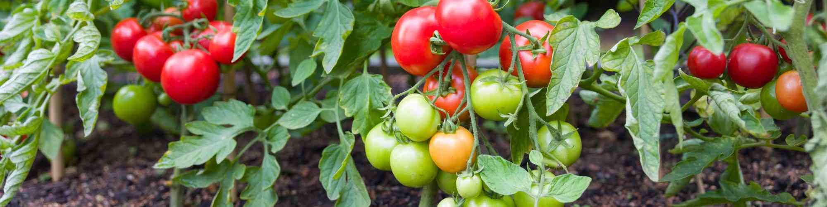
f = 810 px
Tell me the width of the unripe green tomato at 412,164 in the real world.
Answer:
0.046 m
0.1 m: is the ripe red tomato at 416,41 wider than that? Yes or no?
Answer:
No
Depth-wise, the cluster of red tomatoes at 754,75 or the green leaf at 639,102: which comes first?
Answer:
The green leaf
